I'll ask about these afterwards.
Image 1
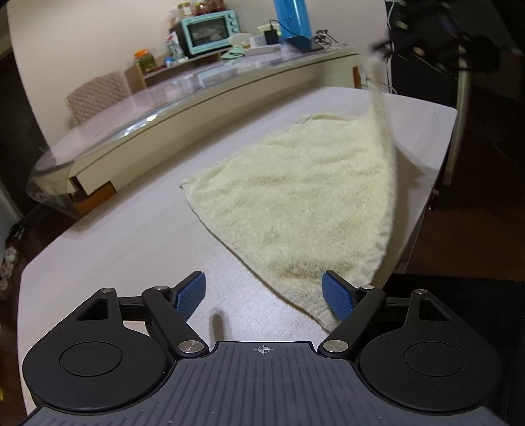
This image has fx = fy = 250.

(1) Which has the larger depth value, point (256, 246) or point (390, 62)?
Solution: point (390, 62)
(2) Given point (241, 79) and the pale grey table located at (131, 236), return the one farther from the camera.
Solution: point (241, 79)
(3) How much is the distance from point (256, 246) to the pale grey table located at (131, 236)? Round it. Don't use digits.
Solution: sixteen centimetres
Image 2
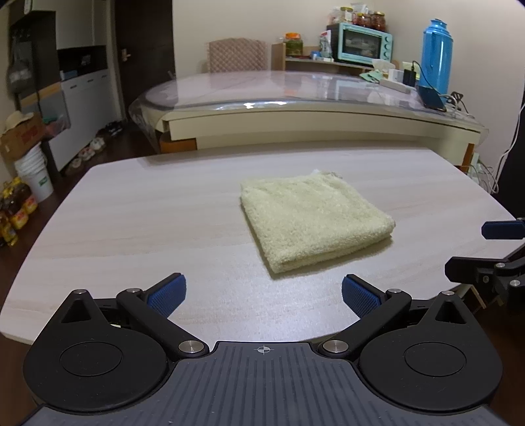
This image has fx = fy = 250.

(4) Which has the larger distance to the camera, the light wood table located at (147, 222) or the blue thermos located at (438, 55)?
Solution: the blue thermos
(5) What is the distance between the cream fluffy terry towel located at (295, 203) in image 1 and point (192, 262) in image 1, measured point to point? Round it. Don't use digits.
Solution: eleven centimetres
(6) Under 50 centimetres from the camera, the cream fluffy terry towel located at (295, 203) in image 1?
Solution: yes
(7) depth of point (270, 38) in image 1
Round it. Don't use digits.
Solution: eighty centimetres
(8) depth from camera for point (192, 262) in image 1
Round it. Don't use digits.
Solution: twenty-one centimetres
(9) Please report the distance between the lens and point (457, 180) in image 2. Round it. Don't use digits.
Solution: thirty-nine centimetres
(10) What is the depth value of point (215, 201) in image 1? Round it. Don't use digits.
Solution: twenty-eight centimetres
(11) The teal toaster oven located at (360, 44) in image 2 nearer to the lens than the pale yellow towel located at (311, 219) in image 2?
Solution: no
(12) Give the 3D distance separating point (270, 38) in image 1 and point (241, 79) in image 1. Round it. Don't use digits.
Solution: fifty-seven centimetres
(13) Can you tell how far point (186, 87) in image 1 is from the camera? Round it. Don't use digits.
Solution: forty-seven centimetres
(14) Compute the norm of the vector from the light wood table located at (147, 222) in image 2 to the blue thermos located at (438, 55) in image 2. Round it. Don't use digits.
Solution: one hundred one centimetres
